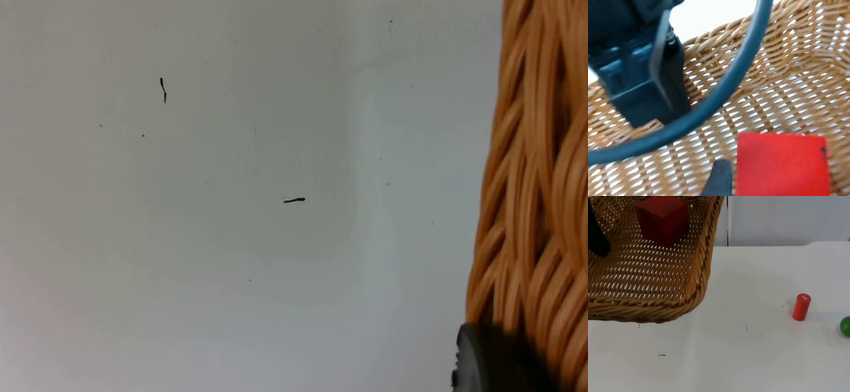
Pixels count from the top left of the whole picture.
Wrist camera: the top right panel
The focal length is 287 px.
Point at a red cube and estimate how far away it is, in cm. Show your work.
Position in the image: (782, 169)
Edges: (737, 169), (829, 169)
Span in pixels = 829 - 737 = 92 px
Physical span: about 5.1 cm
Distance from the camera = focal length * physical span / span in pixels = 287 * 5.1 / 92 = 15.9 cm
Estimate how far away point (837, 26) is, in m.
0.228
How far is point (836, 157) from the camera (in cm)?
21.8
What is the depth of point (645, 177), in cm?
24.2
